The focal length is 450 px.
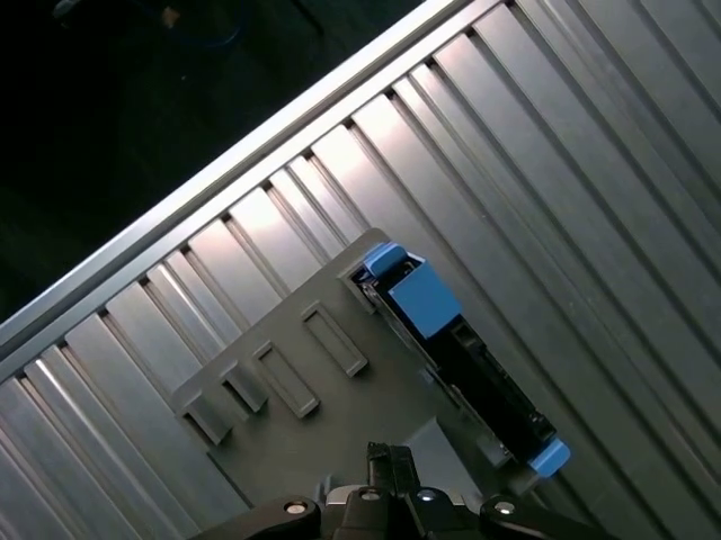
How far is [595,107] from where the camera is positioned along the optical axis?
0.347 m

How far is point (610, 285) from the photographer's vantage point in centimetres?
34.7

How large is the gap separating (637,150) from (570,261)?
0.338 feet

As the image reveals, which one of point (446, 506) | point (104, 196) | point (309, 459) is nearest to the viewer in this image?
point (446, 506)

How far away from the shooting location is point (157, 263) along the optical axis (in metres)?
0.340

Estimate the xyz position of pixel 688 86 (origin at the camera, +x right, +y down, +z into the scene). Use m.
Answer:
(0.258, -0.149, 0.347)

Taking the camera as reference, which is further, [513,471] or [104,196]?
[104,196]

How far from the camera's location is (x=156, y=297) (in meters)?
0.342

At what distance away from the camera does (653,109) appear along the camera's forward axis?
0.347 meters

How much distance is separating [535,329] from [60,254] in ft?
4.123

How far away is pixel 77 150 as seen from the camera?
1.177 m

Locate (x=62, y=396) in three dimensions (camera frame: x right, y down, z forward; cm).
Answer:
(-22.9, 9.3, 33.8)

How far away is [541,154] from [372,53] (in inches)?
6.03

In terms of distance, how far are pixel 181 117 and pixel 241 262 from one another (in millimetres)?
1015

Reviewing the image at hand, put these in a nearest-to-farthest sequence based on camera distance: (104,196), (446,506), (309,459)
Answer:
(446,506)
(309,459)
(104,196)

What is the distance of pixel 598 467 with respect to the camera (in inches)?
13.67

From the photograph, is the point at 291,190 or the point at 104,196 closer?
the point at 291,190

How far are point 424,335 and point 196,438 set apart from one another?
0.687ft

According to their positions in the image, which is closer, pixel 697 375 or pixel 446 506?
pixel 446 506

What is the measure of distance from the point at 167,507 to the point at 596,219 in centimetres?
40.0

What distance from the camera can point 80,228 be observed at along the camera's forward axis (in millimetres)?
1177

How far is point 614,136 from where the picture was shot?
0.347 meters

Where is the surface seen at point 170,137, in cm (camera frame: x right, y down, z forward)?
(-50.8, -36.8, 118.3)
